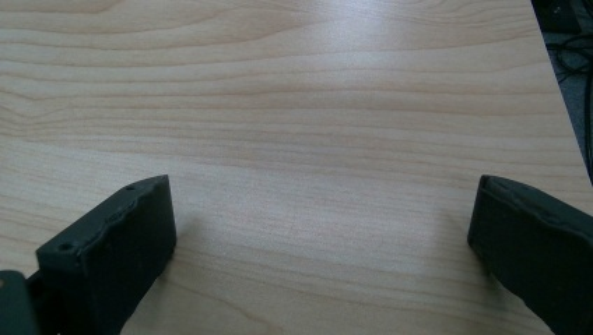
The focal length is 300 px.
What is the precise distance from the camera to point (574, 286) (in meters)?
0.058

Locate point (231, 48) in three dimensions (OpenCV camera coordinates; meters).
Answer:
(-0.028, -0.054, 0.135)

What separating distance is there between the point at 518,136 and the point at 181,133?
12.8 centimetres

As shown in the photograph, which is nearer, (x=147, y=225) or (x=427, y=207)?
(x=147, y=225)

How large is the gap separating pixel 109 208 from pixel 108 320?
0.074 feet

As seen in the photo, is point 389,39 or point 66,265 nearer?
point 66,265

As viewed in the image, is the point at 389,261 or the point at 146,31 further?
the point at 146,31

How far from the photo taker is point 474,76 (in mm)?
129

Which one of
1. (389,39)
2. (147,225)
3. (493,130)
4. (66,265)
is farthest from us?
(389,39)

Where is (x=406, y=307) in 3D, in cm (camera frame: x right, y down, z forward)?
(3.2, 4.1, 8.8)

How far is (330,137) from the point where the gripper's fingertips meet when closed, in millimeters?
20

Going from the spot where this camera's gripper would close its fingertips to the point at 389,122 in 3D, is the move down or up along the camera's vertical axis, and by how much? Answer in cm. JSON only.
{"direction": "up", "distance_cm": 2.6}

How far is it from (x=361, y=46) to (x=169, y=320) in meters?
0.128

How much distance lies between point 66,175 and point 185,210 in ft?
0.152

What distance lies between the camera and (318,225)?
99 mm

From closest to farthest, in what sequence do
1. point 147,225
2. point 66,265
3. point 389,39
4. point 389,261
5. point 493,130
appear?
1. point 66,265
2. point 147,225
3. point 389,261
4. point 493,130
5. point 389,39

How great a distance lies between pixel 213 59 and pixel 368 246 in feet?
0.328

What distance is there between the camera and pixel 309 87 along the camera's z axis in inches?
4.93

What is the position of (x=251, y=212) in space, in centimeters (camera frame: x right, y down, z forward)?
(-1.5, 1.5, 10.1)

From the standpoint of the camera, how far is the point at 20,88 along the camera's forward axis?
125 mm

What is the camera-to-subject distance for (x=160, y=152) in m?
0.111

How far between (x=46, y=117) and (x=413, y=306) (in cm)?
14.8

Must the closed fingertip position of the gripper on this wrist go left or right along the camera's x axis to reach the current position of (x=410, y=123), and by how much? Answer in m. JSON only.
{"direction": "right", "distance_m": 0.036}

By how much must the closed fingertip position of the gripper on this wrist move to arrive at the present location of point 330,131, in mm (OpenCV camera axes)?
(5, -22, 3)

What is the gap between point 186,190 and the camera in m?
0.104

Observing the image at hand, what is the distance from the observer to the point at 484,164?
0.110 m

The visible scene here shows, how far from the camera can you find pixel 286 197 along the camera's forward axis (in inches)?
4.07
